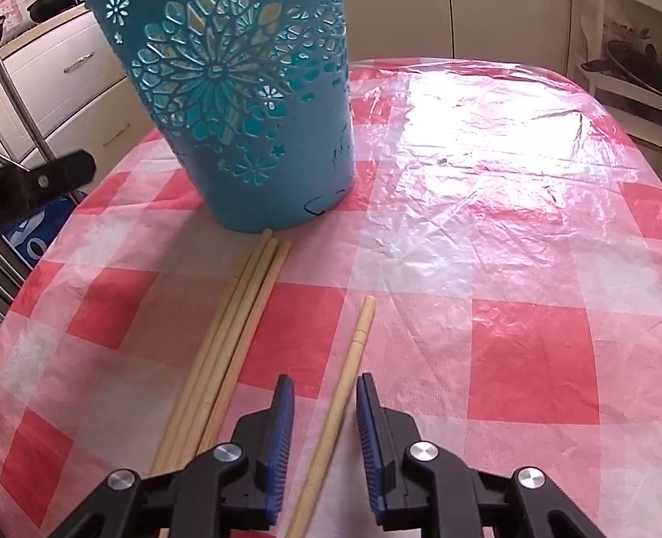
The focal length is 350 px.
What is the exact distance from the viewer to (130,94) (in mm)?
1077

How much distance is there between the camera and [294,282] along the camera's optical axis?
0.171m

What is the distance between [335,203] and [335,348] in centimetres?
9.5

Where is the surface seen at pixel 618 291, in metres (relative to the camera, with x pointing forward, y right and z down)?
(0.130, 0.142, 0.007)

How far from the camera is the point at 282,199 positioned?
0.184 m

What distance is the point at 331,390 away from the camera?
0.130m

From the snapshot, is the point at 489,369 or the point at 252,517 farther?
the point at 489,369

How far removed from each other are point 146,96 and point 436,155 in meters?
0.181

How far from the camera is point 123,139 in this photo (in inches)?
43.62

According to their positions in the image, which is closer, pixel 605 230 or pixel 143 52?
pixel 143 52

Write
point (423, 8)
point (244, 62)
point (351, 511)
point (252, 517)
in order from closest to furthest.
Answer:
point (252, 517)
point (351, 511)
point (244, 62)
point (423, 8)

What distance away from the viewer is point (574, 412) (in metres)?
0.102

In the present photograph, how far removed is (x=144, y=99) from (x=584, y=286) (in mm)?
232

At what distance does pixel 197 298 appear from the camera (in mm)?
175

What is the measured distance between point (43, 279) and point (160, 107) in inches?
7.63

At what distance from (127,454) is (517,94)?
40.1 cm

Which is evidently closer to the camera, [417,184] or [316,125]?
[316,125]

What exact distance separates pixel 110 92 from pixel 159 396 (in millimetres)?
1334

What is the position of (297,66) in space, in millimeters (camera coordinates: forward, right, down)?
(134, -14, -89)

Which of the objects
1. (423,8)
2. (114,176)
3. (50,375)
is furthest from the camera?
(423,8)

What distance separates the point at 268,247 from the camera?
18.9cm

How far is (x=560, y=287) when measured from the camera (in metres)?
0.140

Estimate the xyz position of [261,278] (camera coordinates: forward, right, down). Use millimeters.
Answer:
(175, -35, 5)
